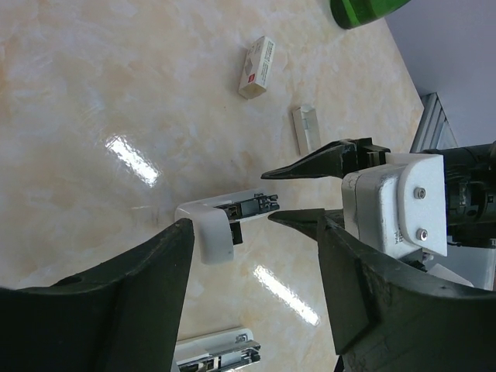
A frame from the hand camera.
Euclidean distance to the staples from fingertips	19.3 cm
